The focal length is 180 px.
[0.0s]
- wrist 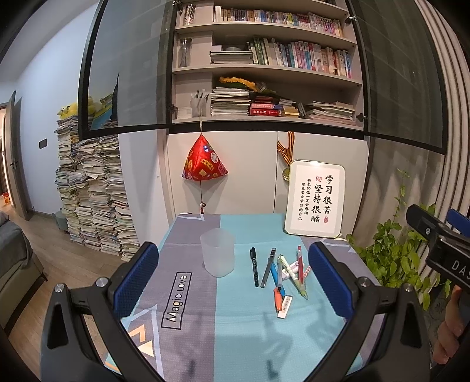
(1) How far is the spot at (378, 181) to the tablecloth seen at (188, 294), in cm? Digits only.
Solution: 106.2
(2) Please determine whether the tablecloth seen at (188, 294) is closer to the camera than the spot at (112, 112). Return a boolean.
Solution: true
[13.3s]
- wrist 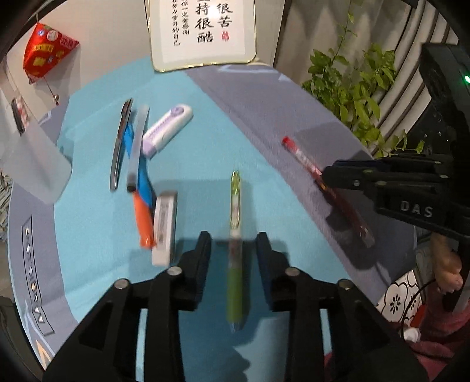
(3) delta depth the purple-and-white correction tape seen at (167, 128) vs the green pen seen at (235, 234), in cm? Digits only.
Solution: 3.6
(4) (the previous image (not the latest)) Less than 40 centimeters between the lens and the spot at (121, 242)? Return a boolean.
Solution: false
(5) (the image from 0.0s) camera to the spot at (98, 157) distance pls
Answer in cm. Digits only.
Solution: 85.6
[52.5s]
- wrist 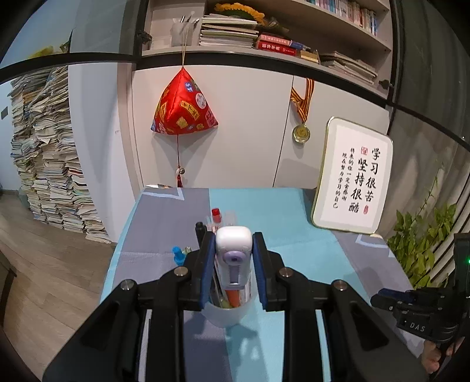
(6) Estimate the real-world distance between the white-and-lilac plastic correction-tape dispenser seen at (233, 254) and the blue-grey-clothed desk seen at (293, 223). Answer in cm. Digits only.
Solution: 28.8
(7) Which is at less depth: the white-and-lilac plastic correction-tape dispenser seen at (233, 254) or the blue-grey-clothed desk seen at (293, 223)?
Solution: white-and-lilac plastic correction-tape dispenser
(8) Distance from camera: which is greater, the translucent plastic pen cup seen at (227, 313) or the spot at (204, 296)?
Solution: translucent plastic pen cup seen at (227, 313)
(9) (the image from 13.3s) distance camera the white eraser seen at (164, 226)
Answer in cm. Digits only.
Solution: 13.1
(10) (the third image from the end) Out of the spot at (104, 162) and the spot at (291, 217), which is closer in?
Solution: spot at (291, 217)
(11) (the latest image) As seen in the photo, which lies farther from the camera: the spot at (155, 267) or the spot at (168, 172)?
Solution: spot at (168, 172)
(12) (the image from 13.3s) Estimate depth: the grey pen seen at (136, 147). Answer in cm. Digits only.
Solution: 15.3
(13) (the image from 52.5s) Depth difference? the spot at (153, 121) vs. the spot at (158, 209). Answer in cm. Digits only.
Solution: 12.7
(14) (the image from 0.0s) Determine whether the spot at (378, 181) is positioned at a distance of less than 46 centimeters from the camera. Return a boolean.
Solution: false
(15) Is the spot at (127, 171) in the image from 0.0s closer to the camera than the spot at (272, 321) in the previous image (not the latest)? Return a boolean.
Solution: false
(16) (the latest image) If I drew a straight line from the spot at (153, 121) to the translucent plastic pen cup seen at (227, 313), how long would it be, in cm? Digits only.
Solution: 53.9
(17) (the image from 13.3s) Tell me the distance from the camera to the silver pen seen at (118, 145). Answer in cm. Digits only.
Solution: 16.3
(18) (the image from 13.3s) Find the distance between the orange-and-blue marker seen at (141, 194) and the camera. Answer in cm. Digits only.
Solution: 13.1
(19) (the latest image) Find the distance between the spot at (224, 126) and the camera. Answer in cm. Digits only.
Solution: 55.7
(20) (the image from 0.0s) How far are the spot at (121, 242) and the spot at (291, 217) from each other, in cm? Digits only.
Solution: 112.2
